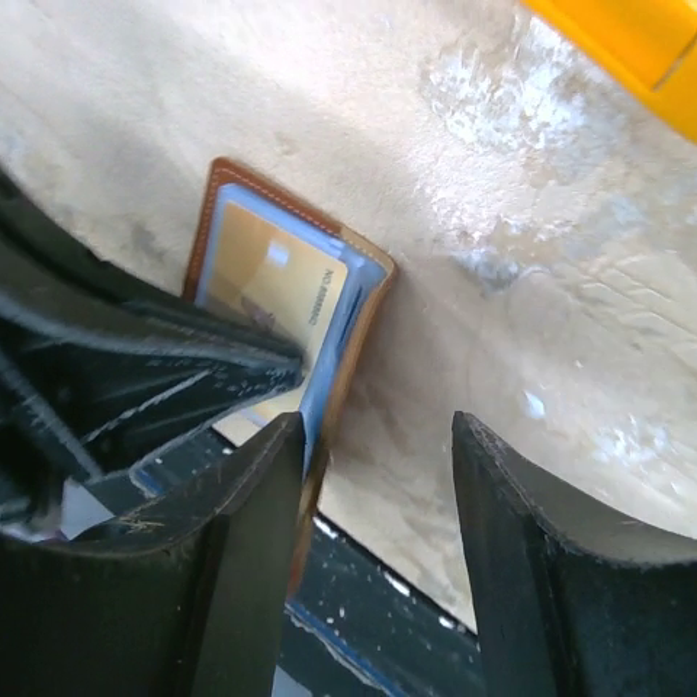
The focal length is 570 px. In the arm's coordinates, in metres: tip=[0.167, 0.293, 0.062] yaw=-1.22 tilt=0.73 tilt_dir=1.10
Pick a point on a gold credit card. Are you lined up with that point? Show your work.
Gold credit card: pixel (276, 279)
Where the gripper would land, going straight down: (463, 358)
Error right in the picture: about -0.072 m
Error up in the picture: about 0.020 m
Picture right, in the arm's axes = (cos(yaw), sin(yaw)) = (cos(-1.22), sin(-1.22)) = (0.344, -0.939)
Picture up, in the arm's axes = (-sin(yaw), cos(yaw)) = (0.939, 0.344)
Move = error right * picture right + error up * picture up = -0.072 * (0.344, -0.939) + 0.020 * (0.939, 0.344) = (-0.006, 0.074) m
Goal = tip + move = (0.167, 0.293) + (-0.006, 0.074) = (0.161, 0.367) m
Distance to move = sqrt((-0.006)^2 + 0.074^2) = 0.074 m
Lined up (within 0.02 m)? 0.074 >= 0.02, so no
